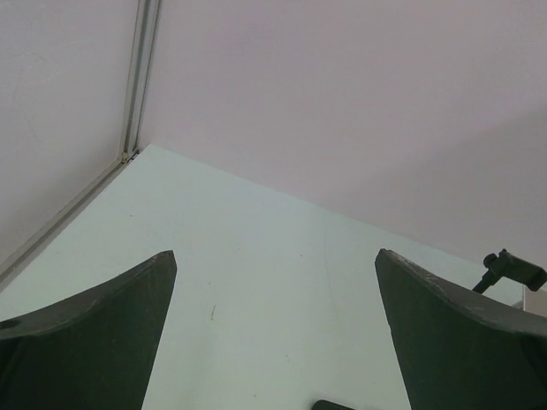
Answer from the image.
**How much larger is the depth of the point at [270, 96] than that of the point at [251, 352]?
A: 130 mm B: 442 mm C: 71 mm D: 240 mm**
D

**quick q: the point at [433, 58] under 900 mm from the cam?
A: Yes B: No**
A

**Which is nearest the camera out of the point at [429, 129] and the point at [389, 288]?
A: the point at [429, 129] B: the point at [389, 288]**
B

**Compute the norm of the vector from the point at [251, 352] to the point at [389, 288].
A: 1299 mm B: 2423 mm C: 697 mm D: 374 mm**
D

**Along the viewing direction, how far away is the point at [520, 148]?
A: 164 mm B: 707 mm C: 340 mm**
B

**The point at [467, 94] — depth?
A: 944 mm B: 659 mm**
B

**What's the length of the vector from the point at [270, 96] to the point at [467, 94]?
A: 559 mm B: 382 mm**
B

